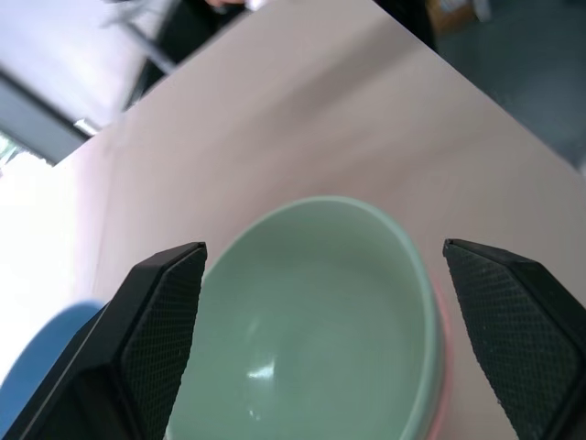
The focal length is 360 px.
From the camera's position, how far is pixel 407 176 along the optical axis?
0.767 feet

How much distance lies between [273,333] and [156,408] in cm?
14.3

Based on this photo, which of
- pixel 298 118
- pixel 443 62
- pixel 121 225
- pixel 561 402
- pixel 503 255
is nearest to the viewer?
pixel 561 402

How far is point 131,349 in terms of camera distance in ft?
0.20

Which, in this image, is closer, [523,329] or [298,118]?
[523,329]

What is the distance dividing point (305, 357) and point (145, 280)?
0.14m

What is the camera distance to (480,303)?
85 millimetres

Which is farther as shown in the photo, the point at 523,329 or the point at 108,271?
the point at 108,271

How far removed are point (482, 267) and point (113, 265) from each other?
1.246 ft

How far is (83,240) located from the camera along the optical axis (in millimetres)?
449

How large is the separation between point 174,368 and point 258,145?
11.41 inches

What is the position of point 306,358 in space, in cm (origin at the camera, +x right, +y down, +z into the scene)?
(0.7, 7.4, 19.4)

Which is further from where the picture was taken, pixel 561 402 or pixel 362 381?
pixel 362 381

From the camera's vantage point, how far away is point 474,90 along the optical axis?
0.799 feet

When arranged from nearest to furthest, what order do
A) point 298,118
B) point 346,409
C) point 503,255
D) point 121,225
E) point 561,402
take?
point 561,402
point 503,255
point 346,409
point 298,118
point 121,225

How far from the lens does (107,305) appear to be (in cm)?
6.6

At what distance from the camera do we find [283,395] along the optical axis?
191 millimetres

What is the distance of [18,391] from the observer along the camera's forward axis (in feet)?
0.89

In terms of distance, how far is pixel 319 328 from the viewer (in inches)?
7.78

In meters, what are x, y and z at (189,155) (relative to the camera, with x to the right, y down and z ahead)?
(-0.117, -0.074, 0.412)

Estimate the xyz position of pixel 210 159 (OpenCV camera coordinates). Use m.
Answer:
(-0.087, -0.064, 0.382)

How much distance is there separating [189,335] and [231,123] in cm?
33.9

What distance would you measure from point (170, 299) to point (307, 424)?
0.14 m
